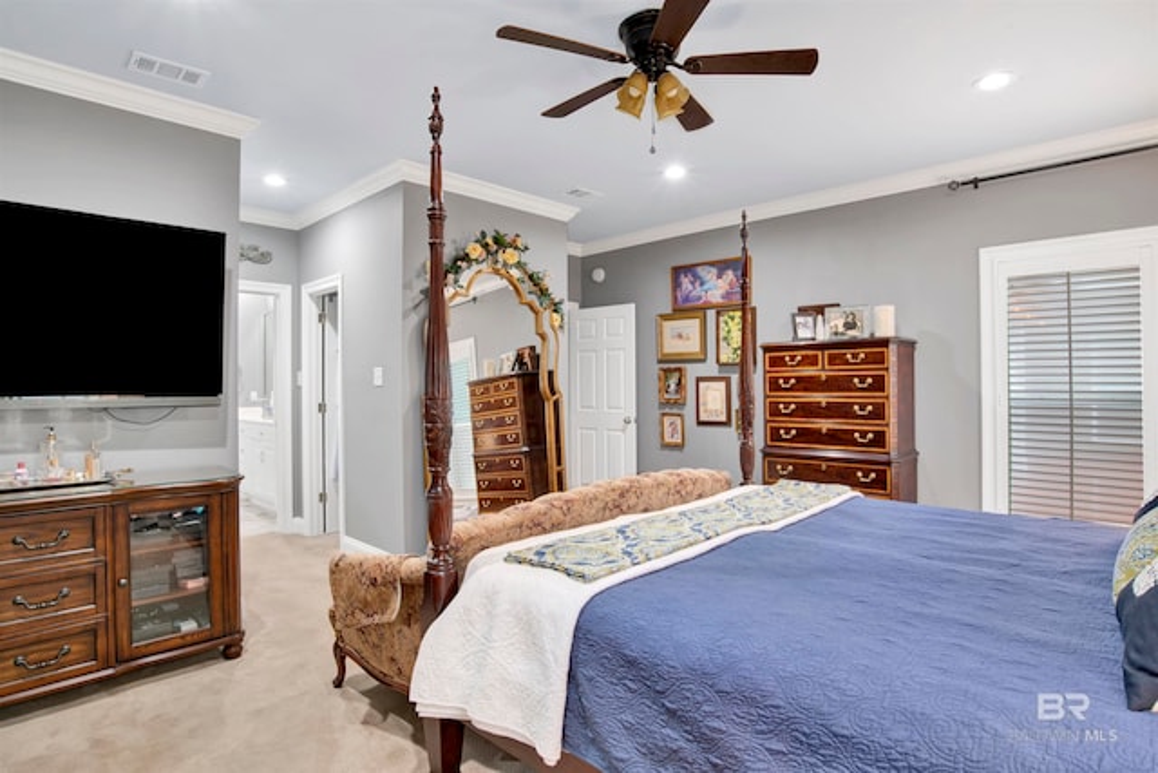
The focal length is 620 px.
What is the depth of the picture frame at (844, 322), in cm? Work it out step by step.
Opposite edges: (825, 322), (870, 322)
Actual span: about 31.7 cm
Span in pixels = 870 - 825 = 45 px
Depth = focal length * actual span / span in pixels = 620 * 31.7 / 45 = 436.8 cm
